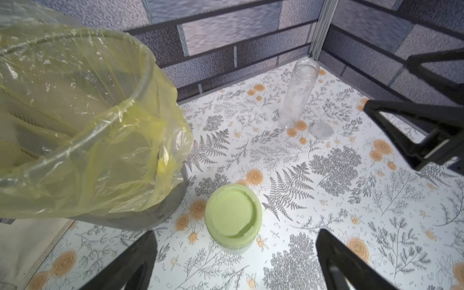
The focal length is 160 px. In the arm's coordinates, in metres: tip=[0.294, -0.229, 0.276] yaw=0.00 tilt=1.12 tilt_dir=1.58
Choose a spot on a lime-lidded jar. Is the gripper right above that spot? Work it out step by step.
Lime-lidded jar: at (233, 218)
Going straight down, the gripper lands at: (236, 264)
Error right in the image ≈ -0.002 m
Error up in the image ≈ 0.042 m
Image right, in the arm's axes = (cos(yaw), sin(yaw)) = (cos(0.00), sin(0.00)) = (1.000, 0.000)
Image up, in the arm's axes = (-sin(yaw), cos(yaw)) = (0.000, 1.000)
Move = error right · image right + error up · image up = -0.002 · (1.000, 0.000) + 0.042 · (0.000, 1.000) = (-0.002, 0.042) m
Goal = tip + move = (0.294, -0.229) + (-0.002, 0.042) = (0.292, -0.187) m
Distance to move = √((-0.002)² + 0.042²) = 0.042 m
Lined up (within 0.02 m)? 0.042 ≥ 0.02, so no
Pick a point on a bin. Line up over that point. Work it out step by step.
Bin: at (155, 213)
Going straight down, the gripper lands at: (236, 264)
Error right in the image ≈ -0.152 m
Error up in the image ≈ 0.071 m
Image right, in the arm's axes = (cos(yaw), sin(yaw)) = (cos(0.00), sin(0.00)) = (1.000, 0.000)
Image up, in the arm's axes = (-sin(yaw), cos(yaw)) = (0.000, 1.000)
Move = error right · image right + error up · image up = -0.152 · (1.000, 0.000) + 0.071 · (0.000, 1.000) = (-0.152, 0.071) m
Goal = tip + move = (0.294, -0.229) + (-0.152, 0.071) = (0.142, -0.158) m
Distance to move = √((-0.152)² + 0.071²) = 0.168 m
Lined up before the move (within 0.02 m)? 0.168 ≥ 0.02, so no
